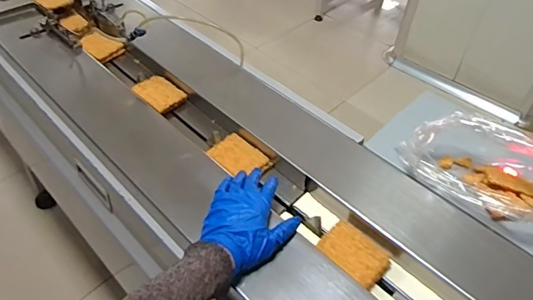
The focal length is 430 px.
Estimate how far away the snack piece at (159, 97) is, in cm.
84.0
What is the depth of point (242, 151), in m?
0.719
